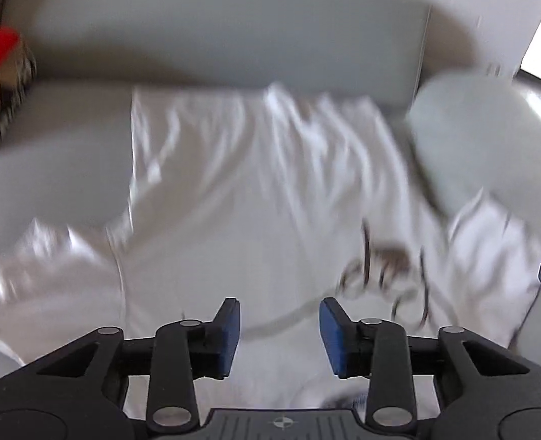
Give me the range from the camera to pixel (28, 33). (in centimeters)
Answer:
~56.9 centimeters.
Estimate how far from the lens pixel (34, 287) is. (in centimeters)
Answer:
~29.9 centimeters.
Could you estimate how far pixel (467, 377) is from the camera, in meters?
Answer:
~0.067 meters.
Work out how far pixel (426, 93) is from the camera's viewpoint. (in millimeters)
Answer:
~681 millimeters.
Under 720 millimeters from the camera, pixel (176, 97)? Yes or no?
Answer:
Yes.
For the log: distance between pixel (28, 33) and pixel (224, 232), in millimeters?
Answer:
~604 millimeters.
